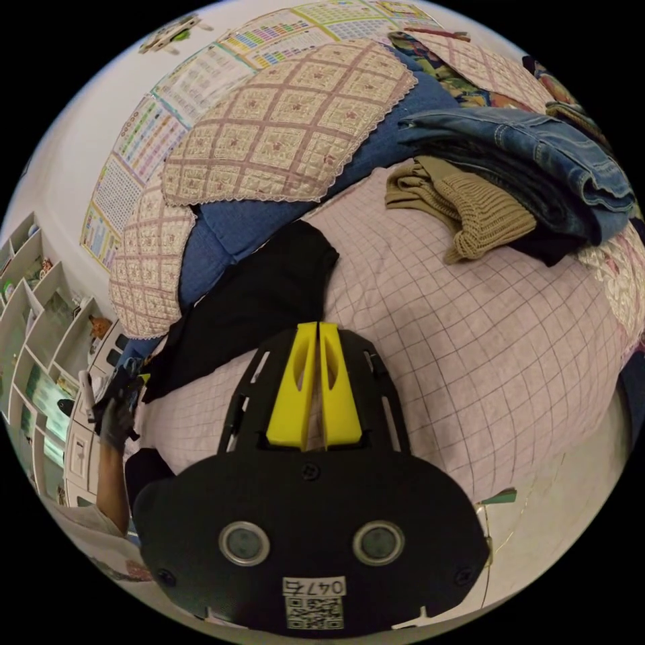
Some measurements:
How far off is point (158,334) from whoever took this picture in cm?
=> 86.1 centimeters.
How far off is point (332,158) from whoever took this picture in cm?
=> 43.1 centimeters.
How far off is point (251,183) from whoever took this picture in cm?
=> 48.4 centimeters.
How far off is point (379,293) from whoever took this picture in cm?
=> 20.6 centimeters.
